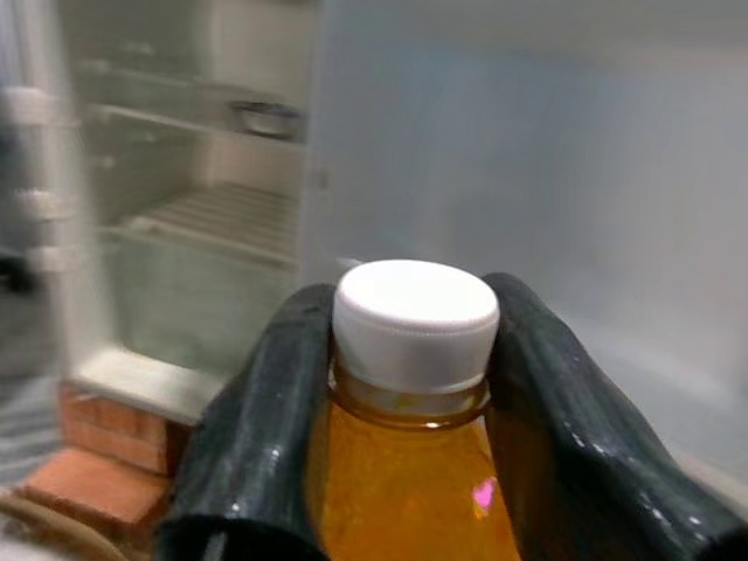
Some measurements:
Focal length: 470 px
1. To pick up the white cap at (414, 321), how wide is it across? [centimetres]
2.6 centimetres.
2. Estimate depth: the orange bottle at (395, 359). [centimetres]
7.2 centimetres.
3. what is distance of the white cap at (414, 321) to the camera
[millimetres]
70 millimetres.
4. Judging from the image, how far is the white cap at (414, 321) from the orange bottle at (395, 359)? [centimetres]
0.7 centimetres.
